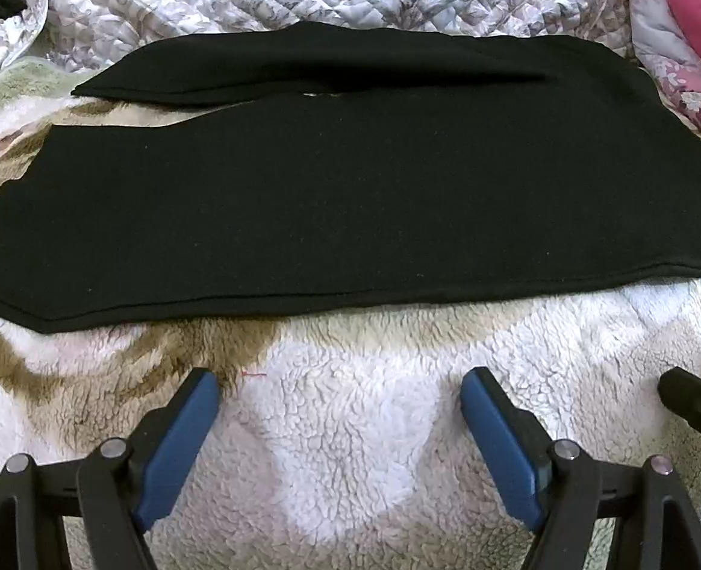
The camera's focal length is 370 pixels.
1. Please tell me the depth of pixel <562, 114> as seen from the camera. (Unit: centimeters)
I'd estimate 20.9 cm.
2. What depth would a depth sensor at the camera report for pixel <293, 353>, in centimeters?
I'd estimate 12.2 cm.
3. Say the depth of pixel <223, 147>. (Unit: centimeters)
Roughly 18.8 cm.
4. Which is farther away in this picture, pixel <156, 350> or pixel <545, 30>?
My answer is pixel <545, 30>.
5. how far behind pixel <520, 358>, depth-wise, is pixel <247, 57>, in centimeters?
11.0 cm more distance.
